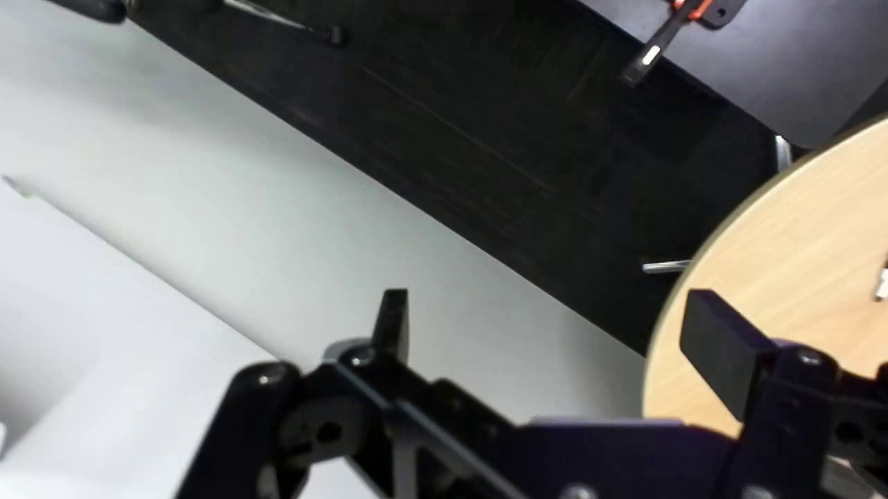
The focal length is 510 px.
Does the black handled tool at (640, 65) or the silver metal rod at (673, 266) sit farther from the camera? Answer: The silver metal rod.
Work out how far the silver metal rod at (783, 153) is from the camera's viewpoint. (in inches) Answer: Roughly 43.9 inches.
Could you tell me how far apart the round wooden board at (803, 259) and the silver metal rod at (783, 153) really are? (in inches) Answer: Roughly 27.3 inches.
